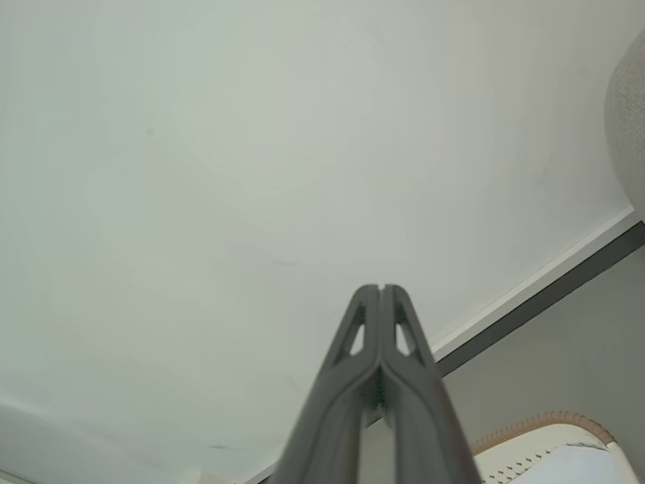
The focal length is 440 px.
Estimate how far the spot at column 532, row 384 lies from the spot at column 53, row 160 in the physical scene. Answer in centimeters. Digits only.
73.5
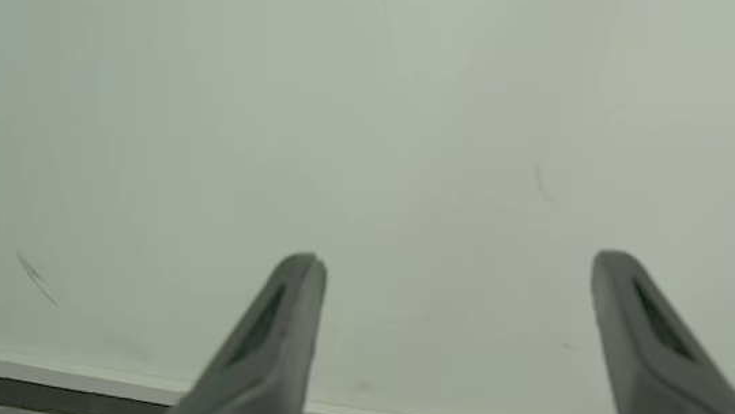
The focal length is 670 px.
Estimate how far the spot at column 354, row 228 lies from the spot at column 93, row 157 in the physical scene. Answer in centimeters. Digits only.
24.8
